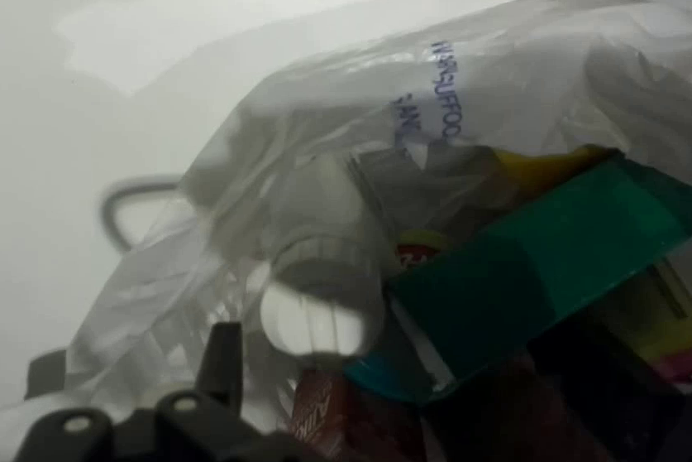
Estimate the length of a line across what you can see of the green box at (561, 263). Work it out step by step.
Real size ~ 3.5 cm
Endpoints: (528, 204), (585, 306)
Size in the image = sqrt((585 - 528)**2 + (306 - 204)**2) = 117 px
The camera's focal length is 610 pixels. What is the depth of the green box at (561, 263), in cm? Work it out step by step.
Depth = focal length * real size / size in the image = 610 * 3.5 / 117 = 18.2 cm
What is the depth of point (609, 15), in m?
0.167
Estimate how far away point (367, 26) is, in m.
0.234
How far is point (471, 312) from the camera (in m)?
0.171
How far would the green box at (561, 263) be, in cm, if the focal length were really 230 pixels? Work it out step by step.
Depth = focal length * real size / size in the image = 230 * 3.5 / 117 = 6.9 cm
